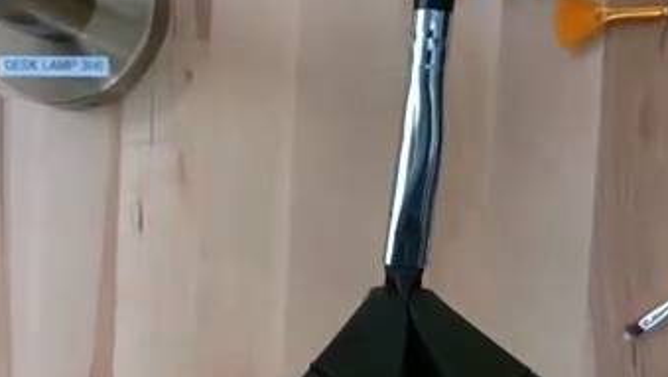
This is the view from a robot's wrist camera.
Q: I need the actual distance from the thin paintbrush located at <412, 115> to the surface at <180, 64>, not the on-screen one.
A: 23.1 centimetres.
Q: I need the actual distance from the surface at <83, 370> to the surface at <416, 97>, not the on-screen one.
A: 27.9 centimetres.
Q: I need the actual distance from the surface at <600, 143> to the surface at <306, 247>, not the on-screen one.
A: 13.8 centimetres.
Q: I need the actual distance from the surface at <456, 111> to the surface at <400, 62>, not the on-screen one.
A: 3.3 centimetres.
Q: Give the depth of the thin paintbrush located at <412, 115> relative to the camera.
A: 10.2 centimetres.
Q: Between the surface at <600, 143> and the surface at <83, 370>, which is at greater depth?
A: The surface at <83, 370>.
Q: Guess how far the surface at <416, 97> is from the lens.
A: 10.2 centimetres.
